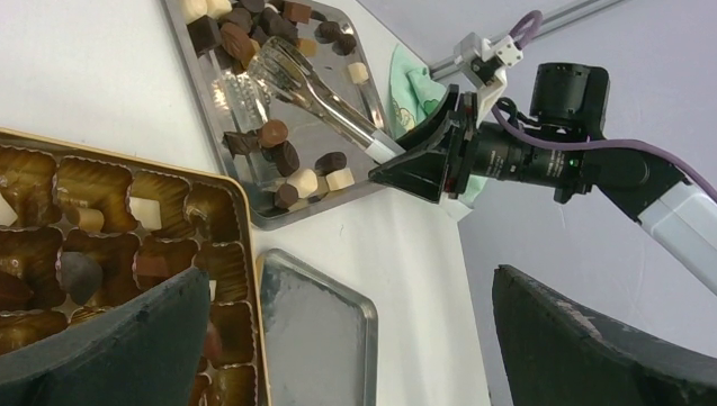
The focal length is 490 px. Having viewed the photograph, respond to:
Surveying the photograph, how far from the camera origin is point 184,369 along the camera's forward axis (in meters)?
0.123

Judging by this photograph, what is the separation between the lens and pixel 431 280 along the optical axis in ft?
2.382

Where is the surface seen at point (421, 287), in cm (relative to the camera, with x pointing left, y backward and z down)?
(-8.9, -69.1, 12.0)

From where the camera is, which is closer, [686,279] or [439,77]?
[686,279]

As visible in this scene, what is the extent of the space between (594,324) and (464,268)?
2.548 ft

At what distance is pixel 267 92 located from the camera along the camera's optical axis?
50.9 cm

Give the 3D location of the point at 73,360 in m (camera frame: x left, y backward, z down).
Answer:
(0.046, -0.077, 0.026)

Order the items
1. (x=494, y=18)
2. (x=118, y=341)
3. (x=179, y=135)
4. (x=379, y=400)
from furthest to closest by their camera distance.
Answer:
(x=494, y=18) → (x=379, y=400) → (x=179, y=135) → (x=118, y=341)

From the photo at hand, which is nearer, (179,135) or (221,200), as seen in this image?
(221,200)

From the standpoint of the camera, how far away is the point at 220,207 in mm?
355

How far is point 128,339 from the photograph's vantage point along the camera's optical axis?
0.093m

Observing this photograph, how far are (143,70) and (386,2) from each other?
0.542 m

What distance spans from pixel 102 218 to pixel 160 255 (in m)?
0.040

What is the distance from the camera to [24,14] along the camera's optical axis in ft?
1.040

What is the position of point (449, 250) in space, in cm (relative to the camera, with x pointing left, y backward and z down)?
(-15.2, -81.4, 7.9)

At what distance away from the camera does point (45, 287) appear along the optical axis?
25.1 centimetres

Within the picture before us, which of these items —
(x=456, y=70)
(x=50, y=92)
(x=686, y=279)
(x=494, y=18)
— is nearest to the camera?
(x=50, y=92)

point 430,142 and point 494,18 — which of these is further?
point 494,18

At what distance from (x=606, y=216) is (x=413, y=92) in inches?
15.42

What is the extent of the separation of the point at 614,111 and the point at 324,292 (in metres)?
0.647

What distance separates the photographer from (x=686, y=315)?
743 mm

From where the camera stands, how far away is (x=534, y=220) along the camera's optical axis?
895 mm

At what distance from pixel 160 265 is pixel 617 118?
81.2 centimetres
